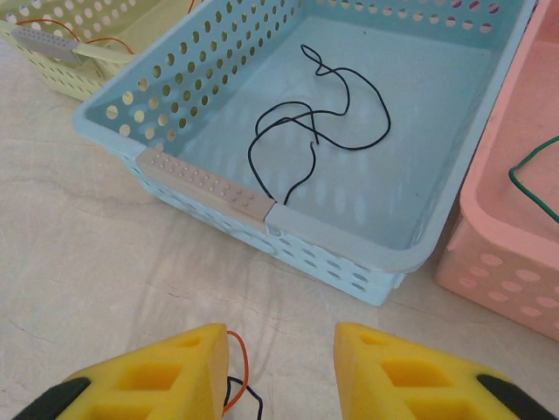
* **farthest of the surface at x=545, y=74 and the blue basket near x=349, y=244:** the surface at x=545, y=74
* **the surface at x=545, y=74 to the blue basket near x=349, y=244 dist:** 27 cm
* **the surface at x=389, y=246 range from camera:** 22 cm
* **depth to the surface at x=237, y=14:** 28 cm
* **the surface at x=300, y=274/the surface at x=191, y=44 farther from lens:** the surface at x=191, y=44
* **depth reading for the surface at x=556, y=185:** 22 cm
* **camera depth of the surface at x=149, y=96:** 24 cm
